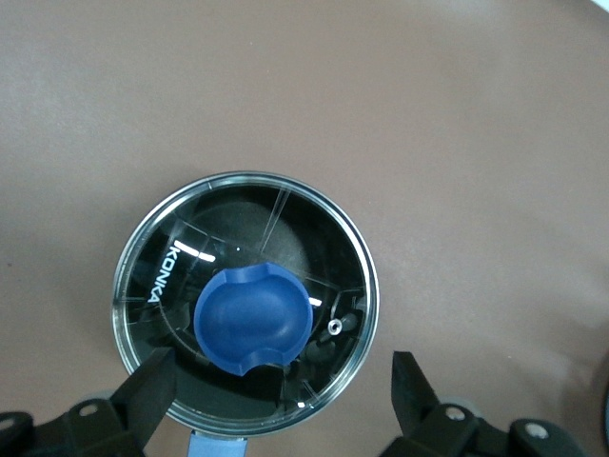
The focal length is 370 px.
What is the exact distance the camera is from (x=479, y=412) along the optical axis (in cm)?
35.4

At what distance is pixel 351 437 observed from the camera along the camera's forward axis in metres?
0.33

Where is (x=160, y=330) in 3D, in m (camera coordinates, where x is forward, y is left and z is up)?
(0.252, 0.101, -0.067)

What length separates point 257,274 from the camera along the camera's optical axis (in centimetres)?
19.0

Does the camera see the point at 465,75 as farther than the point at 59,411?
Yes

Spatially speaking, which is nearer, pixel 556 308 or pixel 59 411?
pixel 59 411

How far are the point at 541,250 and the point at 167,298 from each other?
36.2 cm

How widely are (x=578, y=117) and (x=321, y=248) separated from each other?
1.072 feet

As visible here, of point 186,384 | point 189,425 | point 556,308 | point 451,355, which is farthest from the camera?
point 556,308

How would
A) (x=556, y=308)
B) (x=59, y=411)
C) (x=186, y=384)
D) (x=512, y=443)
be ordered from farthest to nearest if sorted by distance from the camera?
(x=556, y=308) → (x=59, y=411) → (x=186, y=384) → (x=512, y=443)

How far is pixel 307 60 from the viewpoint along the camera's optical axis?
1.104ft

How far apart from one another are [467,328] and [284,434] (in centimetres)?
19.9

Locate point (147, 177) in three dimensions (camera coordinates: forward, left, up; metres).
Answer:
(0.307, 0.133, 0.046)

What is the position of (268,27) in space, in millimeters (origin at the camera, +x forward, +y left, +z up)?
(330, 35, 185)

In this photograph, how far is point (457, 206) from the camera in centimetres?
36.1

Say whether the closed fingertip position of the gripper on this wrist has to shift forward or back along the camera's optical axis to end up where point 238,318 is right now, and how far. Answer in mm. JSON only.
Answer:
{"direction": "forward", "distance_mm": 24}

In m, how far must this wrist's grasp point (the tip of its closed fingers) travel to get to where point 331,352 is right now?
0.11

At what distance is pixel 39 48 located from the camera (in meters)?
0.29

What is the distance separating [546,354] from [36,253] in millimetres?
482

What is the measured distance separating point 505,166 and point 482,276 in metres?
0.12

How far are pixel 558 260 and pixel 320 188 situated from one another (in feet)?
0.86

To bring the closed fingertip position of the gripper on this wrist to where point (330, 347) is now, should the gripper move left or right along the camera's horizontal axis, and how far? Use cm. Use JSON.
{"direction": "right", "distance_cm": 2.7}

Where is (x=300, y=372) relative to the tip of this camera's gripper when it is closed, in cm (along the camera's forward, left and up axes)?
(10.8, -0.5, -4.1)

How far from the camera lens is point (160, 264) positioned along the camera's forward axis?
245 mm

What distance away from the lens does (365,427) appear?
33.7cm

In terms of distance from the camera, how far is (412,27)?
358 millimetres

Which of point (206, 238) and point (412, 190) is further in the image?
point (412, 190)
